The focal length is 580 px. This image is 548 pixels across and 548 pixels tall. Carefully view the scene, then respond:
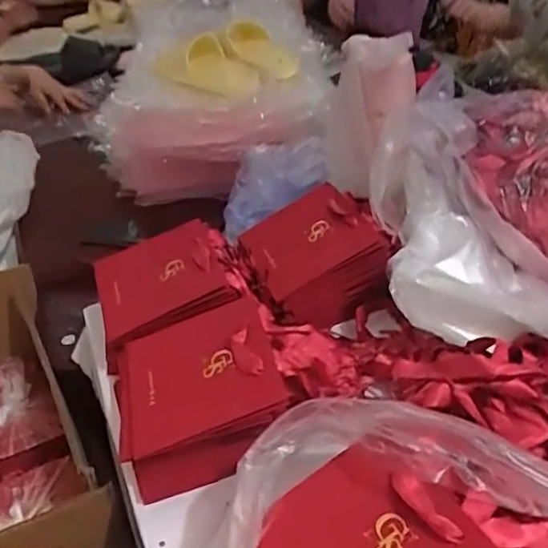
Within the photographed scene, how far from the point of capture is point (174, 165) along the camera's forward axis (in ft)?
3.330

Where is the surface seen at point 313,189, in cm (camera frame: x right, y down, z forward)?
(5.1, -10.8, 74.2)

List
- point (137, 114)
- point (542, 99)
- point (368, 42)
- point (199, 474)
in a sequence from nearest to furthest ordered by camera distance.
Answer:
point (199, 474), point (368, 42), point (542, 99), point (137, 114)

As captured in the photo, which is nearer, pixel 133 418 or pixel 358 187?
pixel 133 418

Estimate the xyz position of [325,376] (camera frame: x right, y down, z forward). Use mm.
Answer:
(52, 103, 580)

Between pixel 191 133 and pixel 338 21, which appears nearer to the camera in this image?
pixel 191 133

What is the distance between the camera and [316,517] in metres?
0.429

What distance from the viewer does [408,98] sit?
67.2 cm

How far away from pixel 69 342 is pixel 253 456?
18.16 inches

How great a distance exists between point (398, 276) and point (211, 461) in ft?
0.818

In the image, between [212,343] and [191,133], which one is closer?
[212,343]

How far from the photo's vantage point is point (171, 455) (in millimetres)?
507

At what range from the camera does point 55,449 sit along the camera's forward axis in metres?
0.802

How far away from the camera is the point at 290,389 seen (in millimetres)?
508

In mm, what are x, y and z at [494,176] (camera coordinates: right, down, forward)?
(237, -104, 625)

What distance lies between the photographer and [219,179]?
105.9 cm

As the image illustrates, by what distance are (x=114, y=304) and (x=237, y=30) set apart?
1.978 ft

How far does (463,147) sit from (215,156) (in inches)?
18.36

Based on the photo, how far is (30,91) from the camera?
1.391 meters

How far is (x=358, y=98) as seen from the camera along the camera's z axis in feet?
2.266

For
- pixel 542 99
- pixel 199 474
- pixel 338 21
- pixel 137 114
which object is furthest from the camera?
pixel 338 21

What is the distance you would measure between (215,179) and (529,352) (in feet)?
2.096
